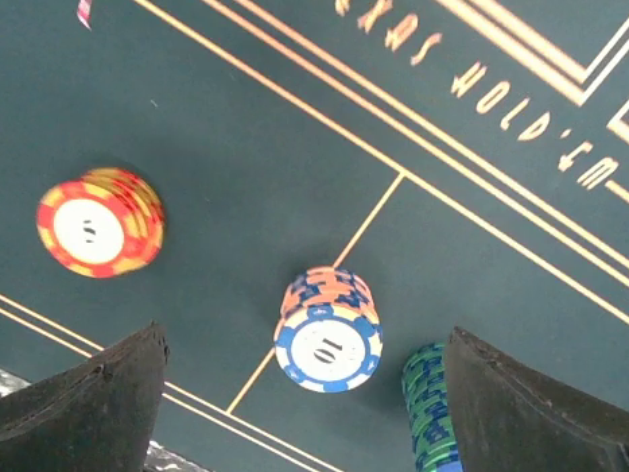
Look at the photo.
Of pixel (509, 421) and pixel (191, 175), the more distant from the viewpoint is pixel (191, 175).
From where the picture was taken, pixel (570, 414) is about 84 mm away.
Along the camera's viewing axis, pixel (474, 387) is 119 mm out.
From the lens, pixel (513, 54) is about 191 mm away.
The vector from pixel (513, 54) to pixel (191, 175) has a length of 129 mm.
